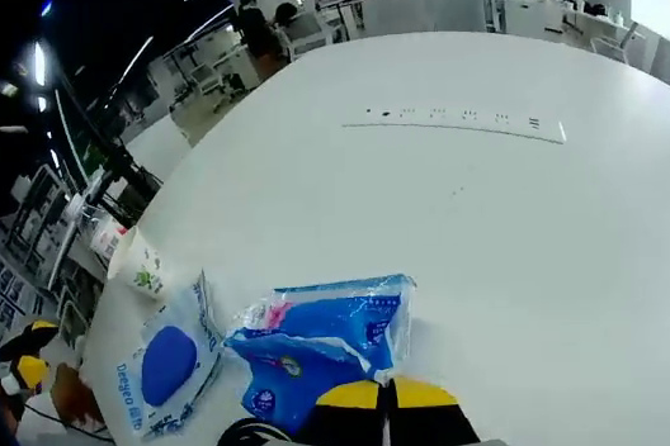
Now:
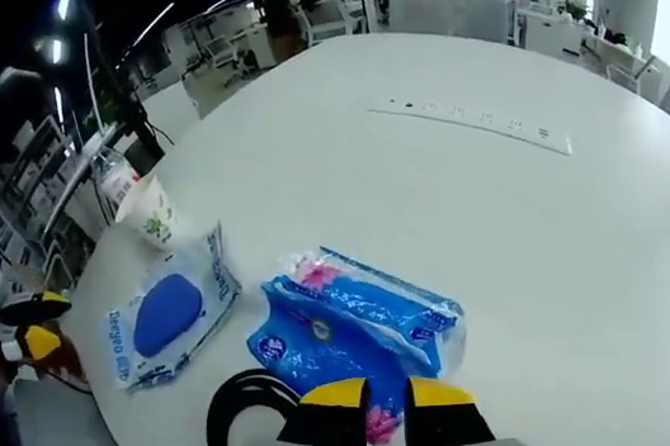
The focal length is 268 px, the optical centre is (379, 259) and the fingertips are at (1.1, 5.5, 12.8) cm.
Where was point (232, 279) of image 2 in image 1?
[216, 332]
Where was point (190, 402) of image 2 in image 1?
out of view
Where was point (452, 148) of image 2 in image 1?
[434, 156]
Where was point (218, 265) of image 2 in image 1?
[204, 317]
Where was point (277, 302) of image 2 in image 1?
[247, 354]
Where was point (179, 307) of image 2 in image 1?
[176, 358]
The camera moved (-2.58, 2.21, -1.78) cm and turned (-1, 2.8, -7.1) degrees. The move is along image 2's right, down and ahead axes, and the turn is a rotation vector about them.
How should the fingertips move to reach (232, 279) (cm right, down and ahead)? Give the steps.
Match in image 1: (216, 332)
Lens distortion: too large to triangulate
Depth by eye ≈ 19.3 cm
Right of the camera ≈ -11.9 cm
Down from the camera ≈ 1.7 cm
From the fingertips = (right, down, depth) − fingertips = (-11.9, 1.7, 19.3) − (1.1, 5.5, 12.8) = (-13.0, -3.8, 6.5) cm
Is that point where the fingertips would close? no
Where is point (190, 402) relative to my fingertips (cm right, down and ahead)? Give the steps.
Match in image 1: out of view, so can't triangulate
Depth by eye ≈ 16.3 cm
Right of the camera ≈ -16.2 cm
Down from the camera ≈ 12.4 cm
From the fingertips = (right, down, depth) − fingertips = (-16.2, 12.4, 16.3) − (1.1, 5.5, 12.8) = (-17.3, 6.9, 3.5) cm
Is that point where the fingertips would close? no
